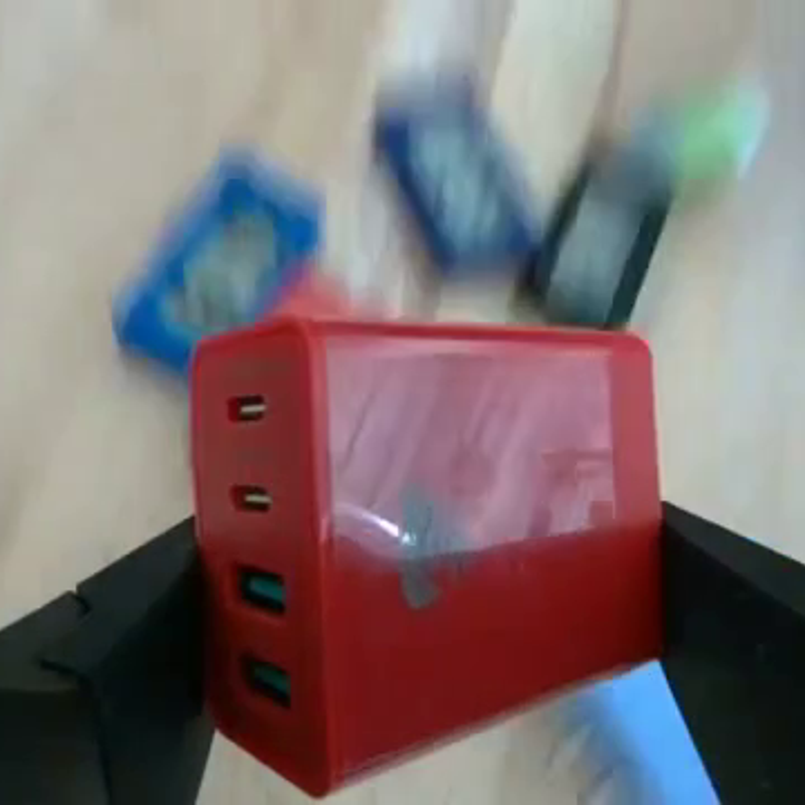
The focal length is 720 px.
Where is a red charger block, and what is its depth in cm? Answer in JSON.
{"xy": [430, 488], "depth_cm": 7.6}
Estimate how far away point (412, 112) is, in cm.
26.1
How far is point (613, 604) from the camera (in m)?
0.088
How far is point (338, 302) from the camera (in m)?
0.231
